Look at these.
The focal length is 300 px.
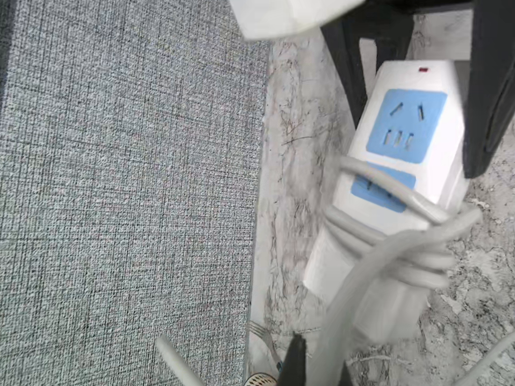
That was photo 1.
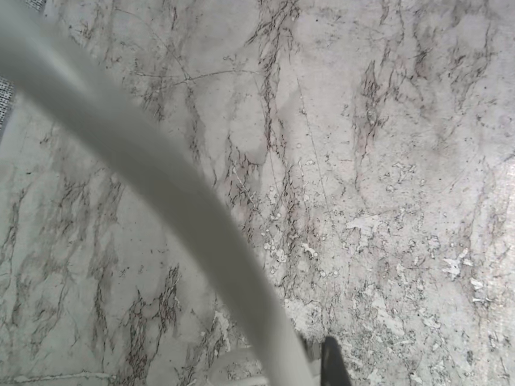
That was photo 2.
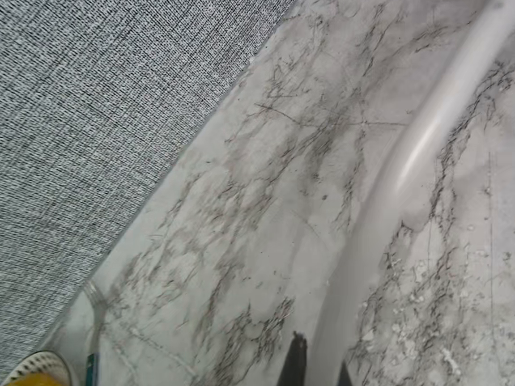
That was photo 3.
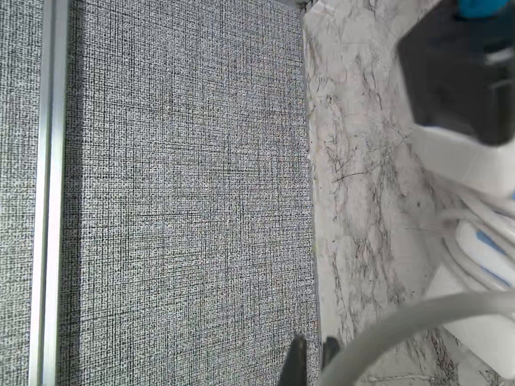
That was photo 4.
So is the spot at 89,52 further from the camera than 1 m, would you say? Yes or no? No.
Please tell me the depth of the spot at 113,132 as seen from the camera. 0.565 m.
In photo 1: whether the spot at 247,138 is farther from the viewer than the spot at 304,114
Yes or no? Yes.
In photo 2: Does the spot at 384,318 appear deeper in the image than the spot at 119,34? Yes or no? No.
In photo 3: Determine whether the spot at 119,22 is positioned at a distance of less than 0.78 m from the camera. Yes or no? Yes.
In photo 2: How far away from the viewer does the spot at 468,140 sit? 0.263 m.
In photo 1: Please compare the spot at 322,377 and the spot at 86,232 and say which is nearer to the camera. The spot at 322,377.
